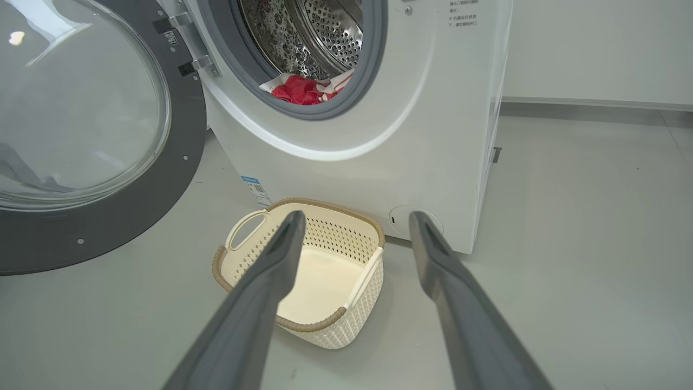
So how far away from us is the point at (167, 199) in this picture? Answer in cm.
About 48 cm.

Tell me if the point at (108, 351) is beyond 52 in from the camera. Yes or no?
No.

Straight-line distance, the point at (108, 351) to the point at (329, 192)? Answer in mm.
About 591 mm.

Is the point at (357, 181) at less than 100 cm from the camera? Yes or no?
Yes.

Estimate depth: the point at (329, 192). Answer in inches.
About 23 in.

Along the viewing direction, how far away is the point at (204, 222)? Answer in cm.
About 84 cm.

